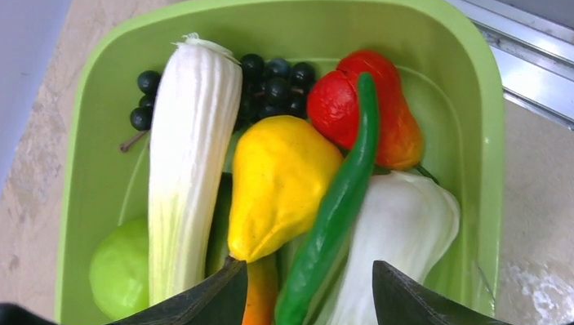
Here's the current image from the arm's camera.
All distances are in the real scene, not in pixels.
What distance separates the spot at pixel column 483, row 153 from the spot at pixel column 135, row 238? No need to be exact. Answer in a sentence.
In the real scene, the spot at pixel column 483, row 153 and the spot at pixel column 135, row 238 are separated by 0.23 m, point to point.
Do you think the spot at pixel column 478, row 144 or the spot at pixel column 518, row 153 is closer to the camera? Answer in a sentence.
Looking at the spot at pixel column 478, row 144 and the spot at pixel column 518, row 153, what sits nearer the lens is the spot at pixel column 478, row 144.
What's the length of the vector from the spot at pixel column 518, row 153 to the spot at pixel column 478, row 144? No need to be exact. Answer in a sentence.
The direct distance between the spot at pixel column 518, row 153 and the spot at pixel column 478, row 144 works out to 0.08 m.
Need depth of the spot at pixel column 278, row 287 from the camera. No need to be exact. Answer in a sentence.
Relative to the camera, the spot at pixel column 278, row 287 sits at a depth of 0.24 m.
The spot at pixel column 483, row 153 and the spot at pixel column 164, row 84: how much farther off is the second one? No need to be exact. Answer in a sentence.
The front-to-back separation from the spot at pixel column 483, row 153 back to the spot at pixel column 164, row 84 is 0.07 m.
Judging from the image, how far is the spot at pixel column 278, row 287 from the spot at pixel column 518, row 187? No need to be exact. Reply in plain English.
Straight-line distance, the spot at pixel column 278, row 287 to the spot at pixel column 518, row 187: 0.17 m.
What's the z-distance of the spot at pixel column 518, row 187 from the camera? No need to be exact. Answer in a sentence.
The spot at pixel column 518, row 187 lies at roughly 0.20 m from the camera.
